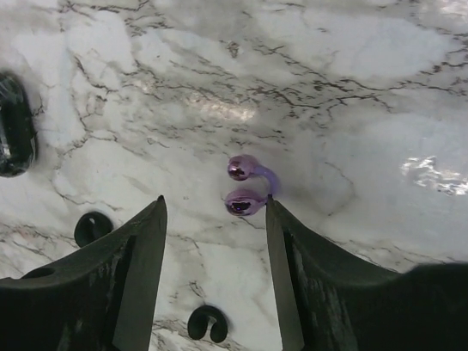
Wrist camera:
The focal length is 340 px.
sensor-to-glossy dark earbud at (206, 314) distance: 218 mm.
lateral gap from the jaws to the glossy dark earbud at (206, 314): Left 9 mm.
